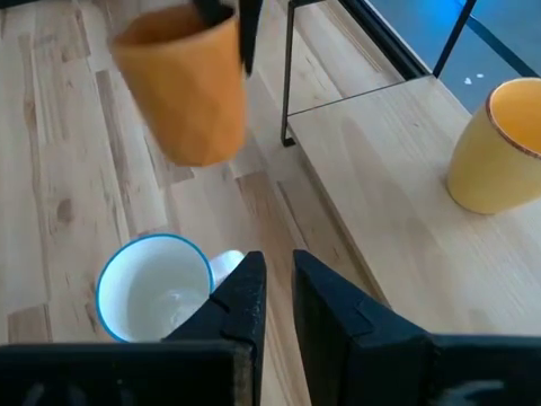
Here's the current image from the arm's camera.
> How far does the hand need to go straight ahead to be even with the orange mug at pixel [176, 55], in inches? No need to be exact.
5 in from the fingertips.
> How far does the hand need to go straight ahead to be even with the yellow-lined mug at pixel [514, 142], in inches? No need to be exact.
6 in from the fingertips.
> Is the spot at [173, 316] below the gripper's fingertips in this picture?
Yes.
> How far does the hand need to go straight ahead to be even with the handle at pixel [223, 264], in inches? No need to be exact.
6 in from the fingertips.
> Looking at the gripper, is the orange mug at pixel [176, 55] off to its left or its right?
Left, no doubt.
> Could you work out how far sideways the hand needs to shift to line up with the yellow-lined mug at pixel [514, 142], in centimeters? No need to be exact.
About 18 cm to the right.
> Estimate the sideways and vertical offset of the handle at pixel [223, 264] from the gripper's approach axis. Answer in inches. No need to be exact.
Shift 1 in to the left and 3 in down.
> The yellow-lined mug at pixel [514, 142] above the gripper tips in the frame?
Yes.
